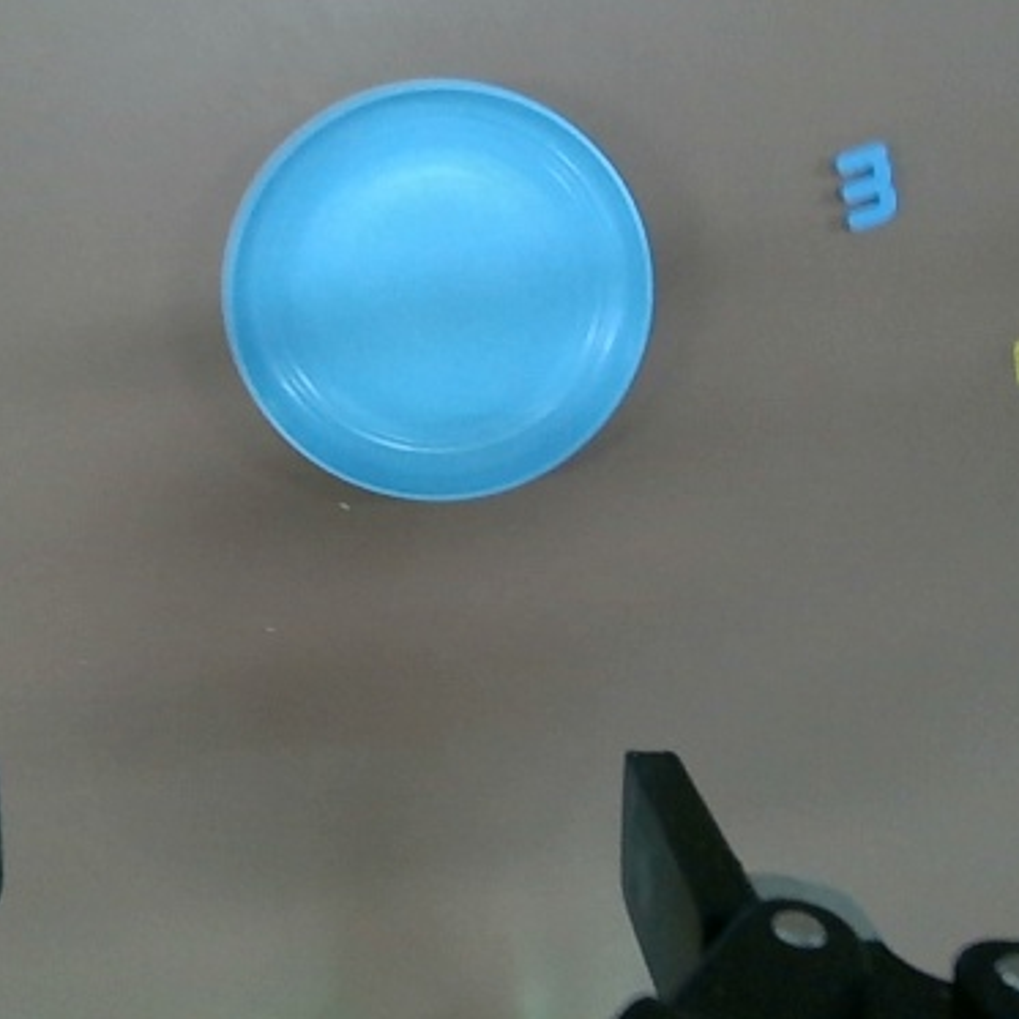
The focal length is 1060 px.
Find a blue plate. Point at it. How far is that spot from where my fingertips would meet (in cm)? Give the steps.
Where the fingertips would meet: pixel (313, 775), depth ~ 16.4 cm
Blue plate: pixel (435, 280), depth ~ 50.6 cm
Ahead = object depth - fingertip depth = 50.6 - 16.4 = 34.2 cm
Right of the fingertips ~ 3.7 cm
Down from the fingertips ~ -10.8 cm
Total distance = sqrt(ahead**2 + right**2 + down**2) = sqrt(34.2**2 + 3.7**2 + (-10.8)**2) = 36.1 cm
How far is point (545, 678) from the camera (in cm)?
56.5
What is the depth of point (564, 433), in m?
0.510
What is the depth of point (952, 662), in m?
0.565
